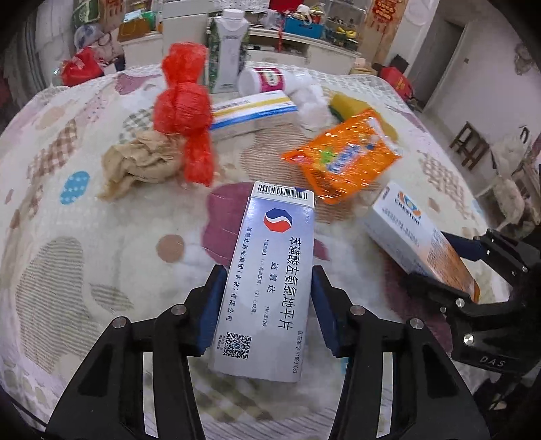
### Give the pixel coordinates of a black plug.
Not found

### What's the distance to the orange snack wrapper located at (x=341, y=155) from the camera position? Round it.
18 centimetres

